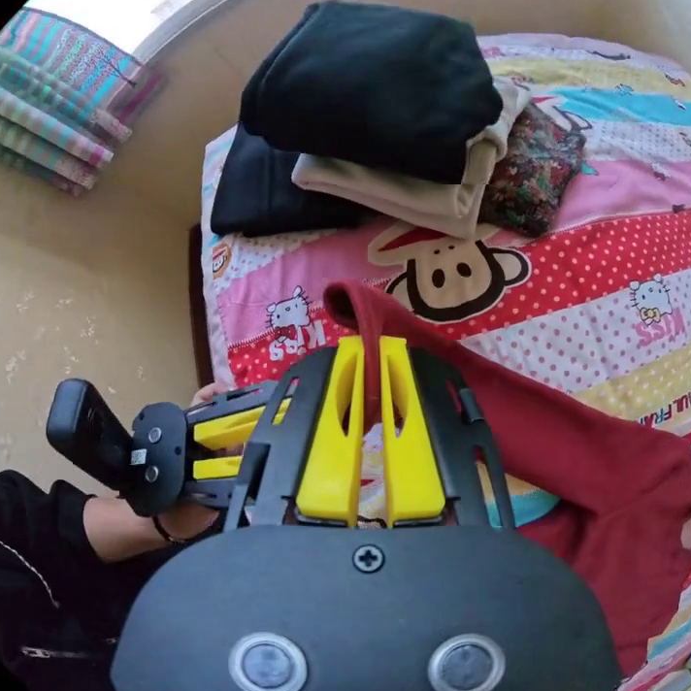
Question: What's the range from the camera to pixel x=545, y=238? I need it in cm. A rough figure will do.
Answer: 28

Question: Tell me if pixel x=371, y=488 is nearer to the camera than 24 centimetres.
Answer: No

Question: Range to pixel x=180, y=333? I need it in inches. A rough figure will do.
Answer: 47

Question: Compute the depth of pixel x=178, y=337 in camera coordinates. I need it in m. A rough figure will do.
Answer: 1.17

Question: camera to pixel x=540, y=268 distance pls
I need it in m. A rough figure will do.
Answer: 0.28

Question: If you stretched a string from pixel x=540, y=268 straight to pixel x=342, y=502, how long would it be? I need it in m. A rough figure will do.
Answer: 0.36

